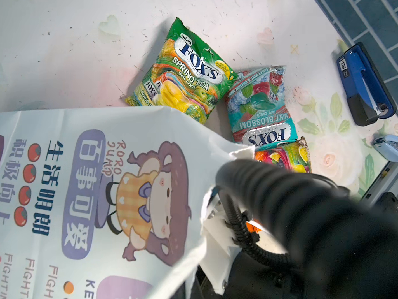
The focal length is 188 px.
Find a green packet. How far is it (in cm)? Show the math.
Pixel: (184, 73)
Edges: (155, 62), (217, 101)
Span in pixels = √((217 - 155)² + (101 - 62)²) = 73 px
True span ≈ 11.3 cm
Depth = focal length × true span / span in pixels = 188 × 11.3 / 73 = 29.1 cm
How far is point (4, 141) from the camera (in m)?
0.16
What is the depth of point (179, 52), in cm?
29.4
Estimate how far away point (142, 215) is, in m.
0.12
